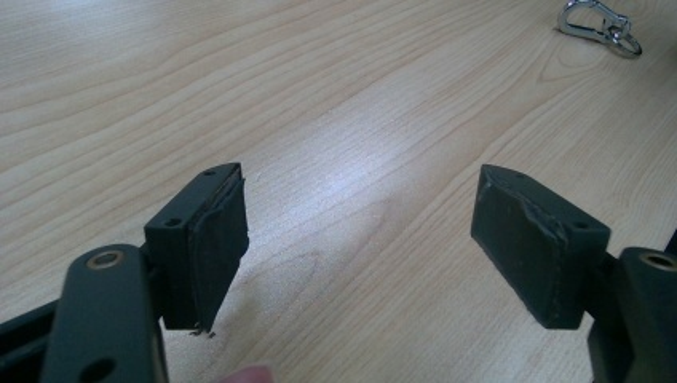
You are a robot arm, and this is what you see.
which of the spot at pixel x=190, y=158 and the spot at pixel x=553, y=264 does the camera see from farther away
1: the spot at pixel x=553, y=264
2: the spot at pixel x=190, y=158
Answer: 2
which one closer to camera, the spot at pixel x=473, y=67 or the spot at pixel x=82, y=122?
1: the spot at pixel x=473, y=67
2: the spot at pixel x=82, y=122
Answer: 2
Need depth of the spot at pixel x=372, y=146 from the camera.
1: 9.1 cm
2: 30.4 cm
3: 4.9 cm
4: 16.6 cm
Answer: 4
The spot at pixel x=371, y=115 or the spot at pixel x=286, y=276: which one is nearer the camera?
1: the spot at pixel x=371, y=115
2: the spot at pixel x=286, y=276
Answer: 2
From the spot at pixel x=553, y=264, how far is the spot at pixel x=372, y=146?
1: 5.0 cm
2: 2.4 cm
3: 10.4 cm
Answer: 3
